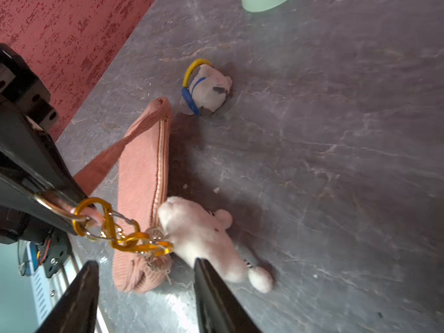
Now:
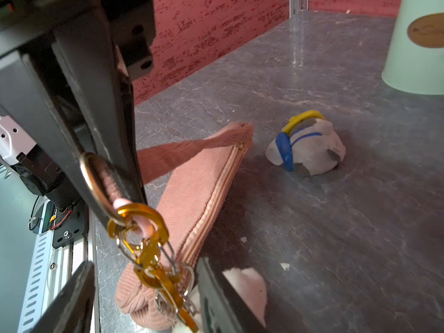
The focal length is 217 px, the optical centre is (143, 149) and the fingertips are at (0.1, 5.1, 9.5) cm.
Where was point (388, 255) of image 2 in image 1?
[274, 145]
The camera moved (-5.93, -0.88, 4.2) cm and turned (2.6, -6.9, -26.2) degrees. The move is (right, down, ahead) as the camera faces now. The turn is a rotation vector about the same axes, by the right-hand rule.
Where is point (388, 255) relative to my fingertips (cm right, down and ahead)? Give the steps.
In image 1: (274, 145)
Lens distortion: small
Without the rotation = (274, 145) rotated by (-2.6, 6.9, 26.2) degrees = (297, 224)
Shift in x = 297 - 388 = -91 px
Pixels from centre = 297 - 143 = 154 px
Depth = (focal length * move right - pixels from centre * move ahead) / shift = (217 * (-5.93) - 154 * 4.2) / (-91) = (-1286.81 - 646.8) / (-91) = -1933.61 / (-91) = 21.2 cm
Right of the camera ~ 24.0 cm
Down from the camera ~ 9.8 cm
From the fingertips = (right, down, depth) - fingertips = (24.0, 9.8, 21.2) - (0.1, 5.1, 9.5) = (23.9, 4.7, 11.7) cm
Between the fingers? no
